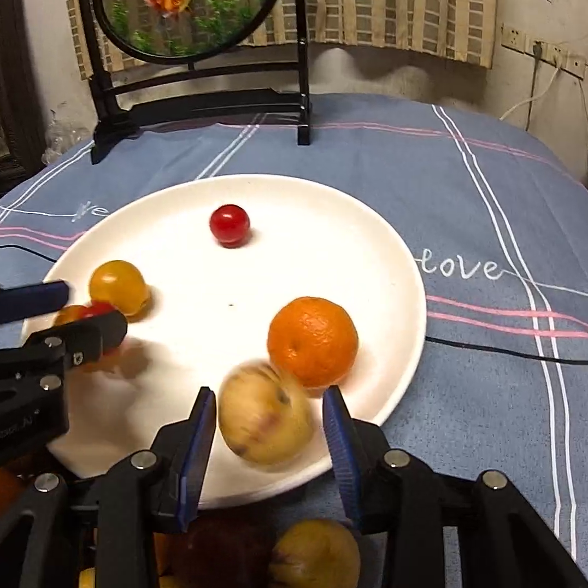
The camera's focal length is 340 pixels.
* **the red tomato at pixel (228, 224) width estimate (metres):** 0.029
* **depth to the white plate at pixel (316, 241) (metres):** 0.243
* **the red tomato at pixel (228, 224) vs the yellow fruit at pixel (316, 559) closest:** yellow fruit
